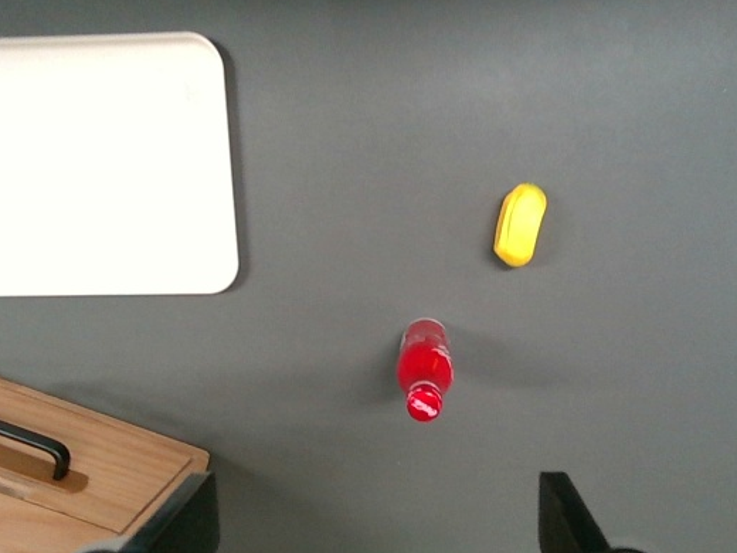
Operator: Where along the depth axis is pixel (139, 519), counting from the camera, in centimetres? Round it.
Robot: 50 centimetres
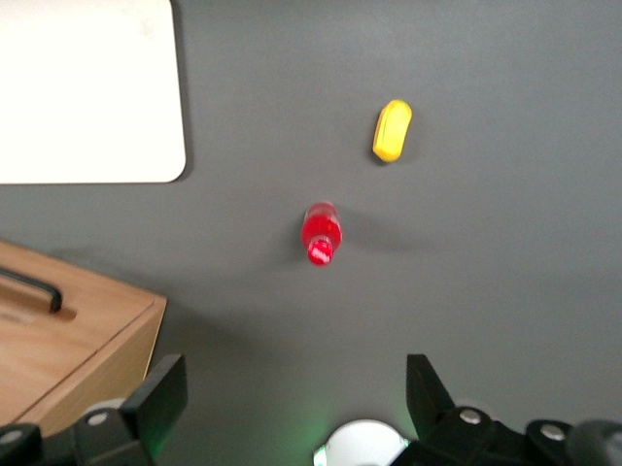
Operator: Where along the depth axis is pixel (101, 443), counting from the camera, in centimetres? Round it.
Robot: 9 centimetres
